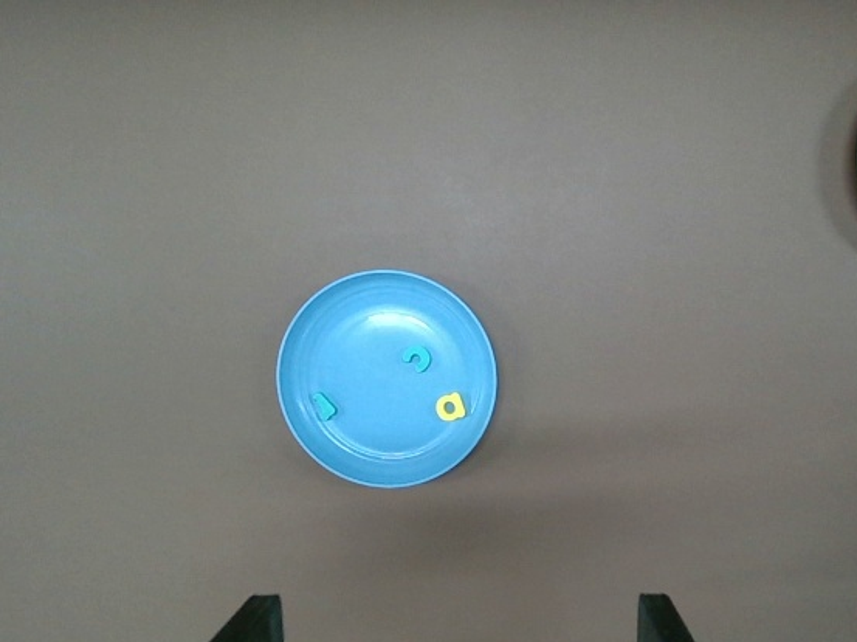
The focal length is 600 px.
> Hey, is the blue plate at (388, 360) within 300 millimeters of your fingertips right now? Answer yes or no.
No.
